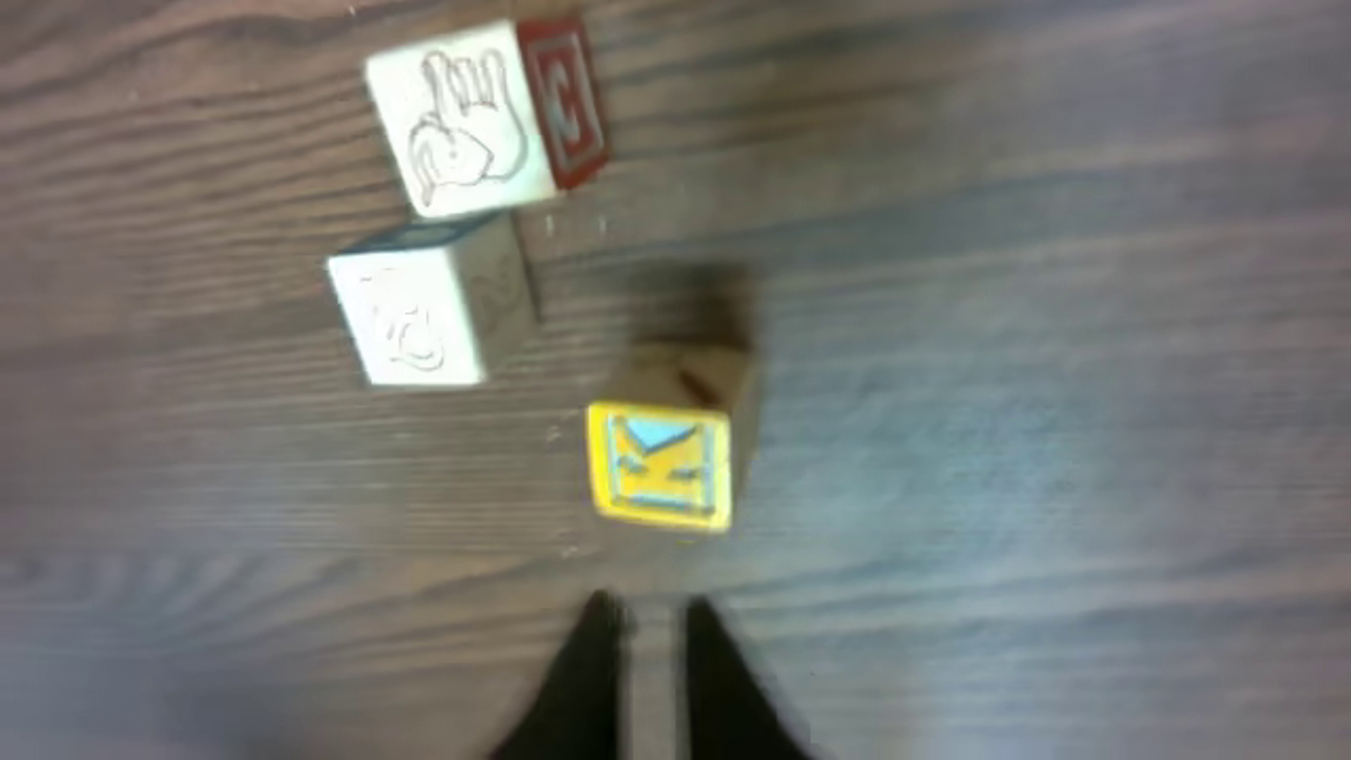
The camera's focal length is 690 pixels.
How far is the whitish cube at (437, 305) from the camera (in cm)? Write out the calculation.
Actual size: about 4.1 cm
Opposite edges: (347, 330), (528, 280)
Apparent size = sqrt((528 - 347)^2 + (330 - 280)^2) = 188 px
Depth = focal length * actual size / apparent size = 690 * 4.1 / 188 = 15.0 cm
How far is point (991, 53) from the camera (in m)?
0.121
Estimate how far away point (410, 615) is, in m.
0.242
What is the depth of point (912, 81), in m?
0.126
